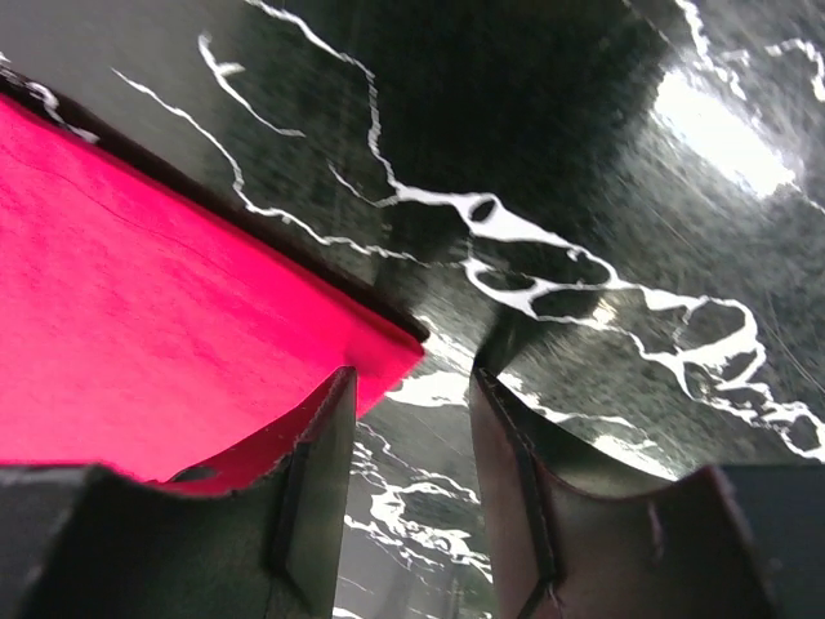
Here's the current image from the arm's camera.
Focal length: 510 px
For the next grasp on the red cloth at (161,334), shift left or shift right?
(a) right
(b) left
(b) left
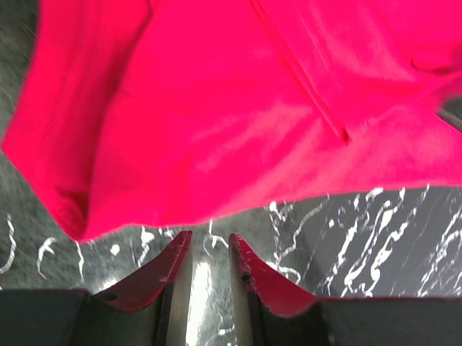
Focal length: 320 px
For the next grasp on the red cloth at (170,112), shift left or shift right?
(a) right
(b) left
(b) left
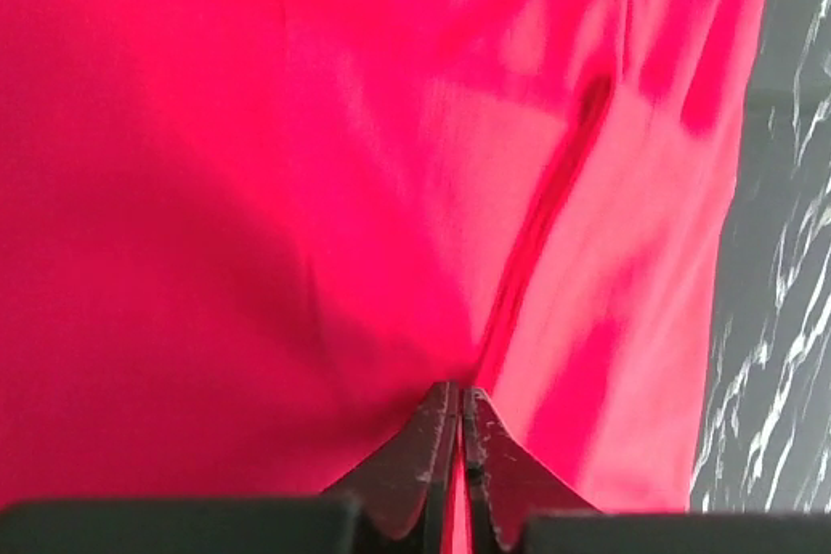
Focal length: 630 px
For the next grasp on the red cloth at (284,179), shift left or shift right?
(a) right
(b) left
(b) left
